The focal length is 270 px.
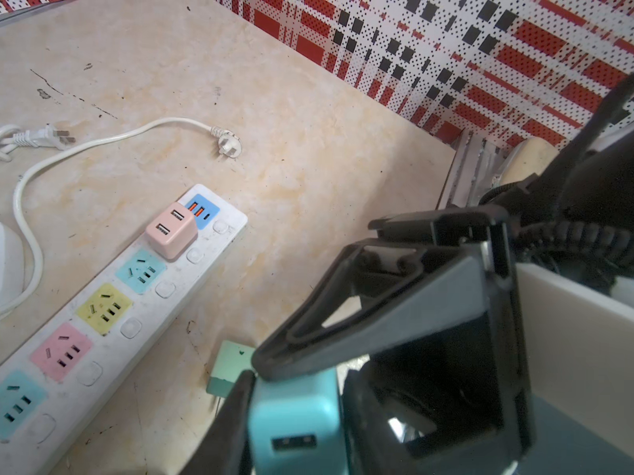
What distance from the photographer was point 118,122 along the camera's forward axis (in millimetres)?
357

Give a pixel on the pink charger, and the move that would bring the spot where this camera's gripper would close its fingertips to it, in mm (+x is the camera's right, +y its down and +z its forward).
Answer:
(170, 230), offset (-128, -56, 143)

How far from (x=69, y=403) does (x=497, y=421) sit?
289 mm

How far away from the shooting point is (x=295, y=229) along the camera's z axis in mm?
360

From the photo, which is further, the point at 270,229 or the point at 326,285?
the point at 270,229

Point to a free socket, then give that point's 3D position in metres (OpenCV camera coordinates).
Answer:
[104,308], at (-0.197, 0.062, 0.236)

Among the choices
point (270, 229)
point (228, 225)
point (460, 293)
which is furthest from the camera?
point (270, 229)

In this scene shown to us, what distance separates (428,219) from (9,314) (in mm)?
370

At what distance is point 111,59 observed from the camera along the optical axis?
1.312ft

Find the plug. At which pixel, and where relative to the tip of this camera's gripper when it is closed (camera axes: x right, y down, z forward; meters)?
(293,428), offset (0.000, -0.003, -0.023)

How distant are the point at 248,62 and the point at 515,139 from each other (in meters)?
0.525

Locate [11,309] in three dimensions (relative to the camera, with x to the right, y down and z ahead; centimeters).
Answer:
(-28.4, 6.3, 23.1)

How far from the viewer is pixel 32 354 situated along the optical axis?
0.208 m

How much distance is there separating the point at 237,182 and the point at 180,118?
0.426 feet

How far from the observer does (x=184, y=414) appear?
244 millimetres

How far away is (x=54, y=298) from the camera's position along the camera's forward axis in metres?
0.253

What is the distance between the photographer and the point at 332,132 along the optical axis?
0.460 metres

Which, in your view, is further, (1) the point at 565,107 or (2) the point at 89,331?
(1) the point at 565,107

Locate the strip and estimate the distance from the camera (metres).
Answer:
[144,329], 0.238 metres

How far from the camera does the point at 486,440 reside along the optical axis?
102 mm

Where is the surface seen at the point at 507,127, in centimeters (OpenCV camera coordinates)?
(35.9, -19.5, 53.0)
